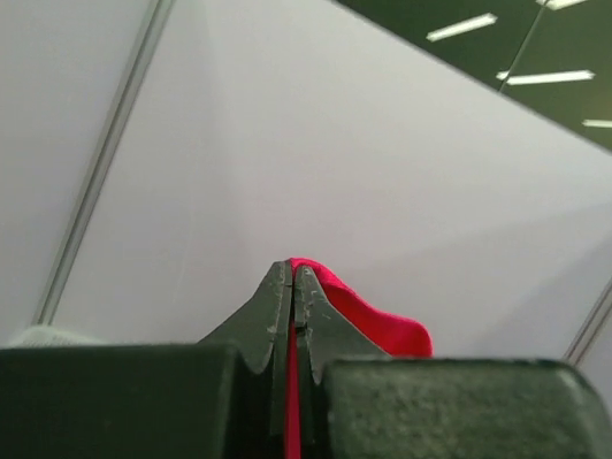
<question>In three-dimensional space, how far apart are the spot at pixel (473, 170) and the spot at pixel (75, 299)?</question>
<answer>About 90 cm</answer>
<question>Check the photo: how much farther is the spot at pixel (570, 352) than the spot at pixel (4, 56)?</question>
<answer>About 67 cm</answer>
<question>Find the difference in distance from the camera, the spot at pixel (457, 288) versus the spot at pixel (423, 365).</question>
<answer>About 102 cm</answer>
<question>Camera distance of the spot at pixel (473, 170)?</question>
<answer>About 98 cm</answer>
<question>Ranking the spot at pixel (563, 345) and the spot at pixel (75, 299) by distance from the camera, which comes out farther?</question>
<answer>The spot at pixel (563, 345)</answer>
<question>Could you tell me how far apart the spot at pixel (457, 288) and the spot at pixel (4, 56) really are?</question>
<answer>About 96 cm</answer>
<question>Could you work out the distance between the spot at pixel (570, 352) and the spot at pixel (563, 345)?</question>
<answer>About 3 cm</answer>
